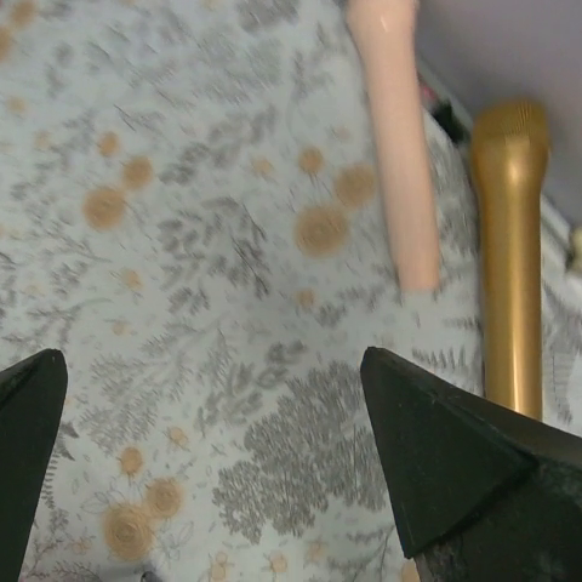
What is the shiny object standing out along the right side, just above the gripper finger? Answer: It looks like a gold microphone.
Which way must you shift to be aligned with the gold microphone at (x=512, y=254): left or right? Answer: right
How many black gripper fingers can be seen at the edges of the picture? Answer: There are two black gripper fingers.
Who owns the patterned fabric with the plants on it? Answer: I can't tell from the photo.
